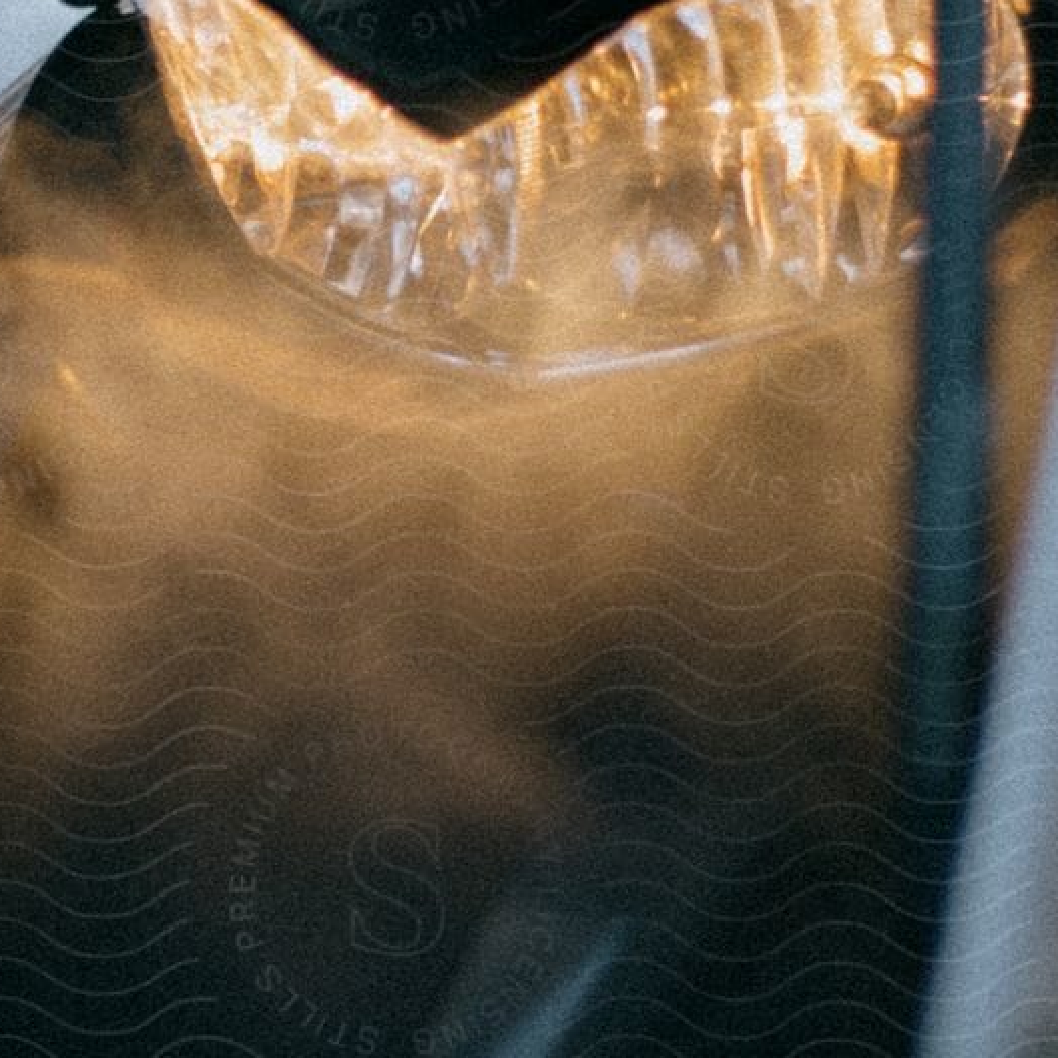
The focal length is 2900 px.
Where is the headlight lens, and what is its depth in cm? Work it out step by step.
Location: (593, 157)
Edges: (203, 165), (1020, 129)
Size in pixels = sqrt((1020 - 203)^2 + (165 - 129)^2) = 818 px
Actual size ≈ 29.0 cm
Distance from the camera = focal length * actual size / size in pixels = 2900 * 29.0 / 818 = 102.8 cm
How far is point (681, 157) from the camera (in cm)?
101.8
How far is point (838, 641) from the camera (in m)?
1.147
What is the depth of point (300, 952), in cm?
106.3
